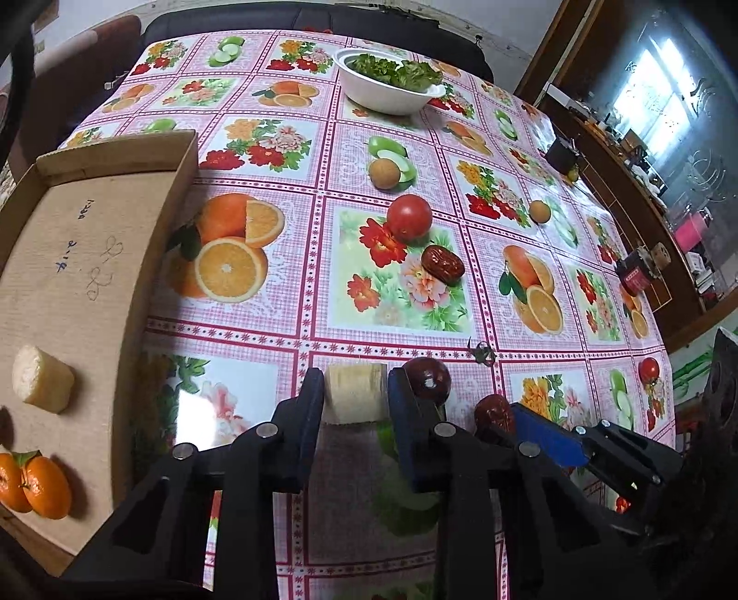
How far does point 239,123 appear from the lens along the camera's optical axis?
22.9cm

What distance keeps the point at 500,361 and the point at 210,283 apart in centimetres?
19.2

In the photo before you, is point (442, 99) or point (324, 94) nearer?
point (324, 94)

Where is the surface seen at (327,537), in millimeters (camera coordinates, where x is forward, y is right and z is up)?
(102, -13, -113)

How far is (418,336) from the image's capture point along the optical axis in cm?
16.7

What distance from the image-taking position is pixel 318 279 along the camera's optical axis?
170 millimetres

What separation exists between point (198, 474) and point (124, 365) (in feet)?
0.21

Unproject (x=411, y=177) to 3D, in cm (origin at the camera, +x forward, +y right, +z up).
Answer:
(24.2, 5.2, 11.6)

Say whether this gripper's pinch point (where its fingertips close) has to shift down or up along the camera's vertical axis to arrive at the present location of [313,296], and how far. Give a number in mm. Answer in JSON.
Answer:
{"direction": "up", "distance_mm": 39}

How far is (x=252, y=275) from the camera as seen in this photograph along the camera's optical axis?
16.0cm

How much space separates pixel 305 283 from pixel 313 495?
11.7 cm

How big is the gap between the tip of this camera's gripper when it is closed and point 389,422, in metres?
0.03

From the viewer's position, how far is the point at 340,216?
19.9 cm

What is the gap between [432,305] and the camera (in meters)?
0.18

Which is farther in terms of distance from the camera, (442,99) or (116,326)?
(442,99)

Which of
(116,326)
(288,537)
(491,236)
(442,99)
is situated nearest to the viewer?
(288,537)

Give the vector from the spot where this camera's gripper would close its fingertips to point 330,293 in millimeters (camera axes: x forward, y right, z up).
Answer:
(37, -14, 40)

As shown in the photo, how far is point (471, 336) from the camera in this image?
0.18 m

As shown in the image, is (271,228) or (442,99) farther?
(442,99)

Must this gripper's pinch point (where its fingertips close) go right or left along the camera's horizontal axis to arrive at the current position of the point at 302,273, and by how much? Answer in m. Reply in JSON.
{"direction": "left", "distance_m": 0.031}

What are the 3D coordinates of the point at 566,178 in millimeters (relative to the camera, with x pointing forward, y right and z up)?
(383, 393, 231)

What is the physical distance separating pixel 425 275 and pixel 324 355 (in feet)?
0.30

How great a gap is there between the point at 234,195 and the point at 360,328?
13.4cm

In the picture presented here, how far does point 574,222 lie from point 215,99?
0.50 metres

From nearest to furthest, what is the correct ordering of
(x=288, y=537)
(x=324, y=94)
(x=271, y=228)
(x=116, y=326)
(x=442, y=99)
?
(x=288, y=537)
(x=116, y=326)
(x=271, y=228)
(x=324, y=94)
(x=442, y=99)

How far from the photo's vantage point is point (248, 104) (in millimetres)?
251

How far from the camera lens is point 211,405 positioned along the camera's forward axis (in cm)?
12.1
